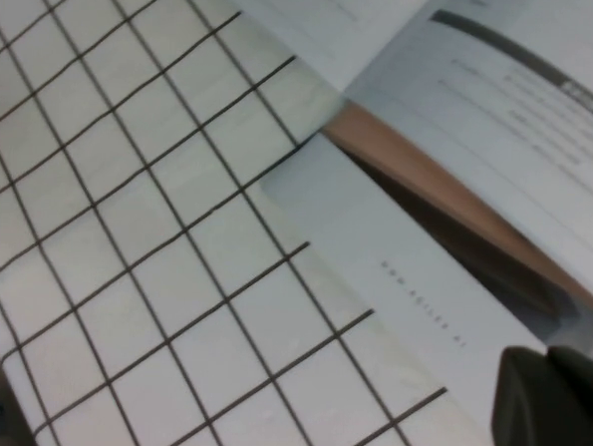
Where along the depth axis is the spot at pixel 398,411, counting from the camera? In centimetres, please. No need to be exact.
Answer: 28cm
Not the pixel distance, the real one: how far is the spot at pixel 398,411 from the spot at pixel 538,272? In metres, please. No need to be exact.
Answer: 0.09m
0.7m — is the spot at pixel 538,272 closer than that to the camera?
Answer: yep
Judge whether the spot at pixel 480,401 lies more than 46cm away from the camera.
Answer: nope
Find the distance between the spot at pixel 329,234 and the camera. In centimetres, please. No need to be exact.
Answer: 31cm
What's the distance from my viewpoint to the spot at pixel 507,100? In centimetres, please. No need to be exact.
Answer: 28cm
